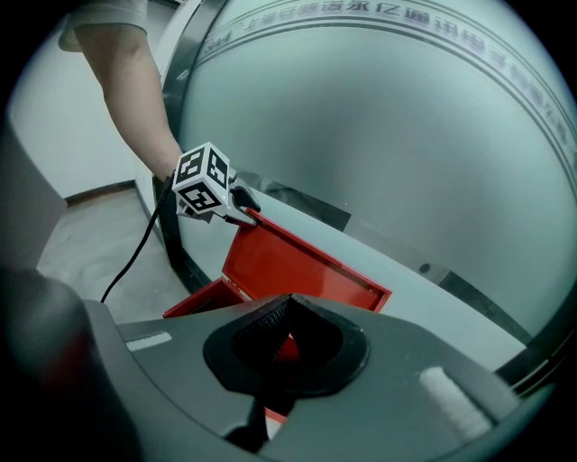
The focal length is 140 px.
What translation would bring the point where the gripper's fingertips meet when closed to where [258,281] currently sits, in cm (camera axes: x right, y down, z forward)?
(-7.2, 8.0, 20.8)

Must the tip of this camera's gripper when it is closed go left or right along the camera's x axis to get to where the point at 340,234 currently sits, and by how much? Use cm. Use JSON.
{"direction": "right", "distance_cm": 10.8}

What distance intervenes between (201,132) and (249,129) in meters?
0.259

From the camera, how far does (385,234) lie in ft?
0.733

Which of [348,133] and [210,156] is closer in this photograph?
[210,156]

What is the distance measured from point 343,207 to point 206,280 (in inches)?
33.56

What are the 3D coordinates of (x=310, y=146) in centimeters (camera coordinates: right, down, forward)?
(3.9, -15.7, 24.0)

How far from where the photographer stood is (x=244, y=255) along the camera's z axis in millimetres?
329

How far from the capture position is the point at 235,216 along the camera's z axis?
0.260 m

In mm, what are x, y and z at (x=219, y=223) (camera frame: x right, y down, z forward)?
(-259, -15, 462)

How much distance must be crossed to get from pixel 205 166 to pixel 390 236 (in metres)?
0.320

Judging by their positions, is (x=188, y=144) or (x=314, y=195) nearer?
(x=314, y=195)

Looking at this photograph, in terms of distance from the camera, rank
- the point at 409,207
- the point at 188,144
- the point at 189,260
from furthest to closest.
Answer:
the point at 189,260, the point at 188,144, the point at 409,207

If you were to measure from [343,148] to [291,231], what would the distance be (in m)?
0.206

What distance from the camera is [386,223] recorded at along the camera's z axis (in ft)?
0.713

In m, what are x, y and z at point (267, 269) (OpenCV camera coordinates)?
(-0.055, 0.098, 0.308)

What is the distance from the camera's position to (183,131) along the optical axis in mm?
441

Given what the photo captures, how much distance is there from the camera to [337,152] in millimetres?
221

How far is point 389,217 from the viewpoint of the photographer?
212 millimetres

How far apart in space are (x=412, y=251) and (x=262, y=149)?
1.258 ft

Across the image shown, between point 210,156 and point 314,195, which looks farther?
point 314,195

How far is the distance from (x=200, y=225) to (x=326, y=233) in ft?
1.817

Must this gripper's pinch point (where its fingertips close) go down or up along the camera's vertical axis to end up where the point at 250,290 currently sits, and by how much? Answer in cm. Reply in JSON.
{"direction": "down", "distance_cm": 10.6}

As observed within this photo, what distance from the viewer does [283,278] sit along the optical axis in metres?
0.294

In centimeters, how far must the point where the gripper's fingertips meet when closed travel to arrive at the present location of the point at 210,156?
19.2

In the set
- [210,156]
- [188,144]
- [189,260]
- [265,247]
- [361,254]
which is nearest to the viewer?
[210,156]

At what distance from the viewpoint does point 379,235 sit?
230 mm
